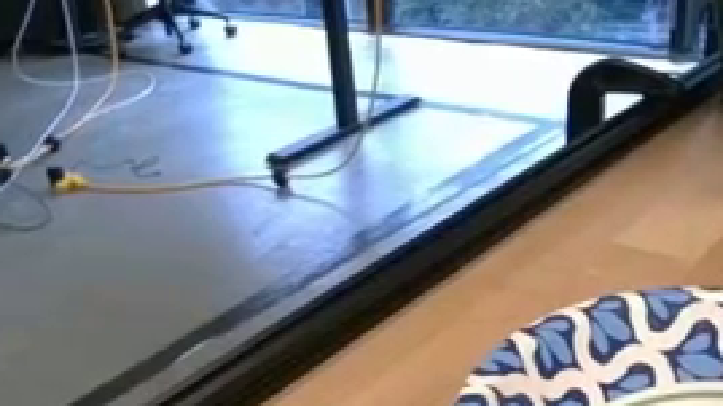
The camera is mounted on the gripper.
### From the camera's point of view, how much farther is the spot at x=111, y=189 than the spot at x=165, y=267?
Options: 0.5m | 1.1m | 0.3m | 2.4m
0.5m

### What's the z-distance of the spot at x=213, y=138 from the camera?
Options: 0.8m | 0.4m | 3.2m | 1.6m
3.2m

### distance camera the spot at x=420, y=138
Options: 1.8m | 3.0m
3.0m

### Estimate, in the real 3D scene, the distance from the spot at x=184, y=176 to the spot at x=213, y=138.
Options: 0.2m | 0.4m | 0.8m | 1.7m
0.4m

